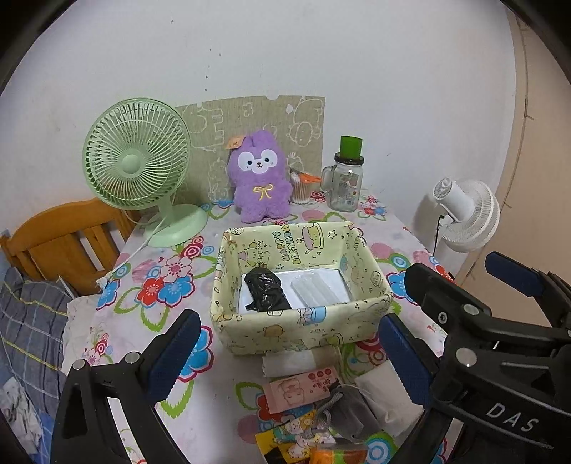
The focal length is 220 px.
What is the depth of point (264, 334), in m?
0.209
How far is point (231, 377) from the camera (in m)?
0.238
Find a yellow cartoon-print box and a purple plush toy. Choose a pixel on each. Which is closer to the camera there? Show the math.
Yellow cartoon-print box: at (334, 245), depth ≈ 34.6 cm
Purple plush toy: at (256, 166), depth ≈ 46.7 cm
Comparison: 34.6 < 46.7
Closer: yellow cartoon-print box
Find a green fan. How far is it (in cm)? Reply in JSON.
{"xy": [137, 145], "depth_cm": 26.4}
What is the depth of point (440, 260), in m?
1.078
